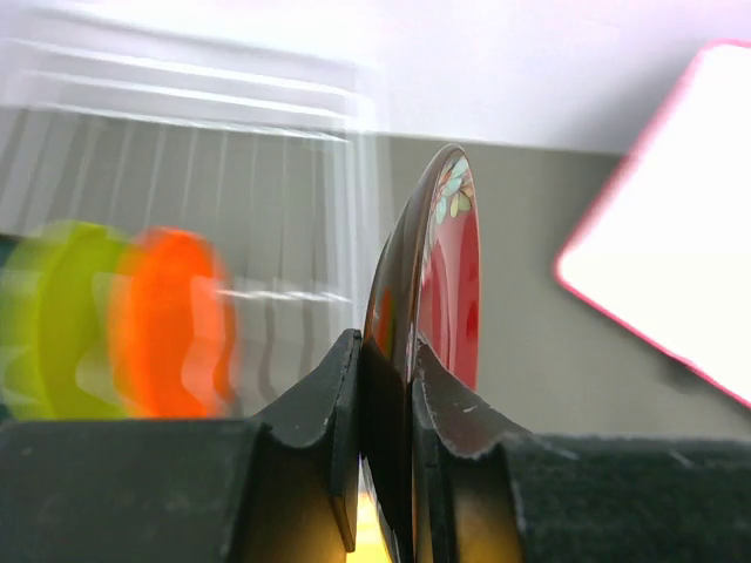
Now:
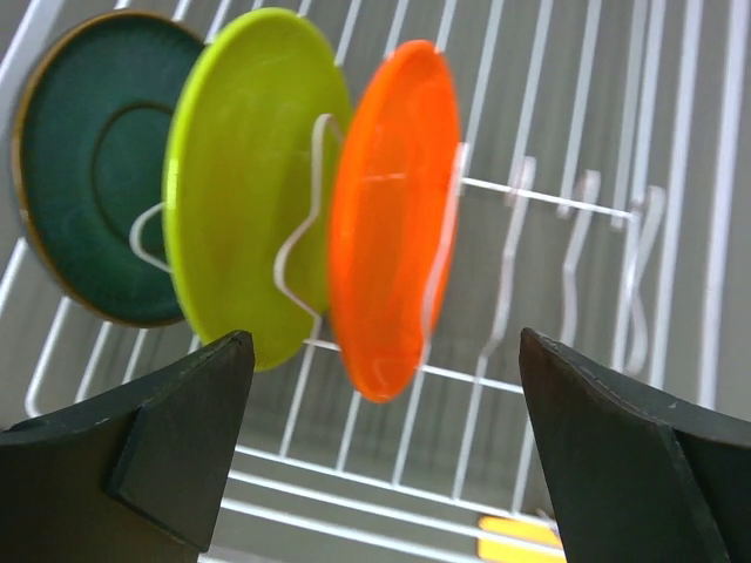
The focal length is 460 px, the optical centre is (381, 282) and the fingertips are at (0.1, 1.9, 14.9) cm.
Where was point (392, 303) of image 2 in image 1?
[168, 380]
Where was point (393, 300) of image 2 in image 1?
[169, 379]
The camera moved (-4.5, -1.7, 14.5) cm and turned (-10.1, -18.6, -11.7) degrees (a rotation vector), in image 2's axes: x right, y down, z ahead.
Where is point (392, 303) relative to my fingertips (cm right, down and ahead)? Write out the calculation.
Match in image 1: (168, 380)
Lens distortion: small
Without the rotation = (168, 380) rotated by (10.1, 18.6, 11.7) degrees = (326, 266)
Disparity in x = 326 - 392 = -66 px
Pixels from centre = 326 - 381 = -55 px
Depth = (focal length * move right - pixels from centre * move ahead) / disparity = (460 * (-4.5) - (-55) * 14.5) / (-66) = (-2070 - (-797.5)) / (-66) = -1272.5 / (-66) = 19.3 cm
Right of the camera = (x - centre x) * depth / focal length = (392 - 381) * 19.3 / 460 = 0.5 cm
Down from the camera = (y - centre y) * depth / focal length = (303 - 282) * 19.3 / 460 = 0.9 cm
Offset = (right, down, depth) - fingertips = (0.5, 0.9, 19.3) - (0.1, 1.9, 14.9) = (0.4, -1.0, 4.4) cm
Between the fingers? no
